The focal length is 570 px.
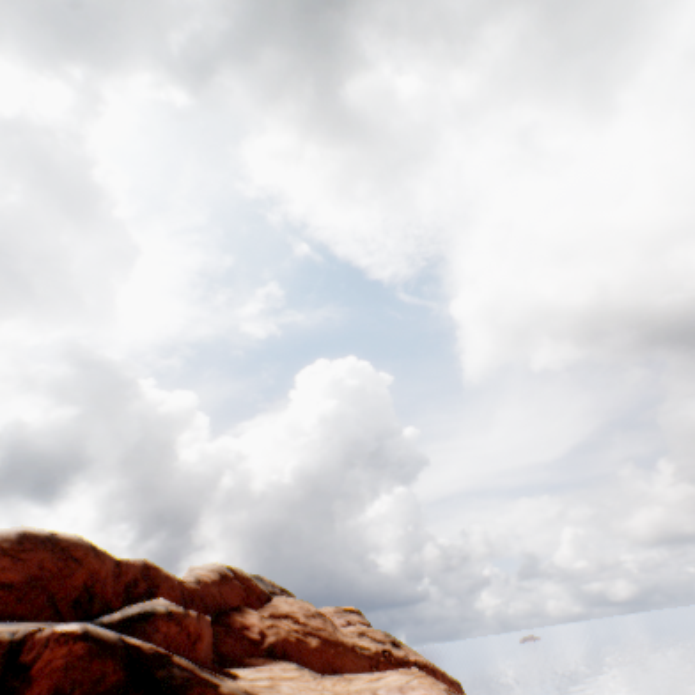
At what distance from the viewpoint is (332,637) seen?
34555 millimetres

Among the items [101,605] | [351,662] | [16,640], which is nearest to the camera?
[16,640]

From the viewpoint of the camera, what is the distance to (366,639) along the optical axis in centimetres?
3794

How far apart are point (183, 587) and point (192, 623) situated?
16.8 ft

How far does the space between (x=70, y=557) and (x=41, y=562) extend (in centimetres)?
112

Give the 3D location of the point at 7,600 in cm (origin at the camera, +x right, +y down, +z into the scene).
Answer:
(-1250, 968, 2280)

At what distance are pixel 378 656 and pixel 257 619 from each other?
824 cm

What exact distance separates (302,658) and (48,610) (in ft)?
44.7

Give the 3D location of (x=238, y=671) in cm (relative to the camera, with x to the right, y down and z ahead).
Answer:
(-463, 1466, 2590)

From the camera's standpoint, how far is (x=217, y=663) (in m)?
26.9

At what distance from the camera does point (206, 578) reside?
1291 inches

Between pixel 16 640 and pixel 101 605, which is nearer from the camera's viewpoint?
pixel 16 640

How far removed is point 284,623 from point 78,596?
41.3 feet

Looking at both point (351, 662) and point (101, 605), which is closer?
point (101, 605)

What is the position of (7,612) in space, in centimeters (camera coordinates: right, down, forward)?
(-1244, 1010, 2270)

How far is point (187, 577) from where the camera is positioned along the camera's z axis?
107ft

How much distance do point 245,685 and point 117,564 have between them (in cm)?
833

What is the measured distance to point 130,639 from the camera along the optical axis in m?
20.4

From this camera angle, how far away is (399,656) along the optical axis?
35.3m

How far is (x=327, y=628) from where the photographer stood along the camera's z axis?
1382 inches

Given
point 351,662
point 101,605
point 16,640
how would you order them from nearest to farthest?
1. point 16,640
2. point 101,605
3. point 351,662

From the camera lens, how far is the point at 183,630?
79.5ft
